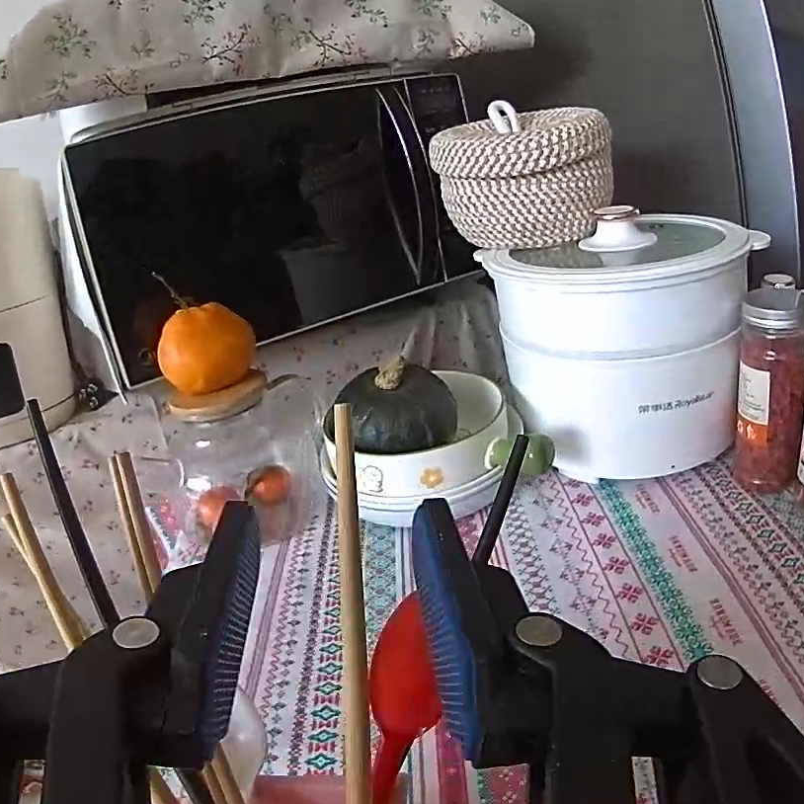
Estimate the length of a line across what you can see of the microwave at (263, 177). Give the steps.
True size ≈ 25.3 cm
Opposite edges: (254, 89), (280, 336)
Apparent size = √((280 − 254)² + (336 − 89)²) = 248 px
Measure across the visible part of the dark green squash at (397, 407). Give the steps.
True size ≈ 7.0 cm
Opposite edges: (383, 366), (413, 451)
Apparent size = √((413 − 383)² + (451 − 366)²) = 90 px
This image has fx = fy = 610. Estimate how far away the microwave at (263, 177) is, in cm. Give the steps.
Depth = focal length × true size ÷ apparent size = 610 × 25.3 ÷ 248 = 62.2 cm
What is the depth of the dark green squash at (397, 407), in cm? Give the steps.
Depth = focal length × true size ÷ apparent size = 610 × 7.0 ÷ 90 = 47.4 cm
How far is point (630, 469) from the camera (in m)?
0.43
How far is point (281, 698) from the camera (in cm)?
31.9
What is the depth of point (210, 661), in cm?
7.4
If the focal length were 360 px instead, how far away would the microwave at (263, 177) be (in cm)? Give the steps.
Depth = focal length × true size ÷ apparent size = 360 × 25.3 ÷ 248 = 36.7 cm
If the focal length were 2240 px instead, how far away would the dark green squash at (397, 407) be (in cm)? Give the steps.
Depth = focal length × true size ÷ apparent size = 2240 × 7.0 ÷ 90 = 174.2 cm
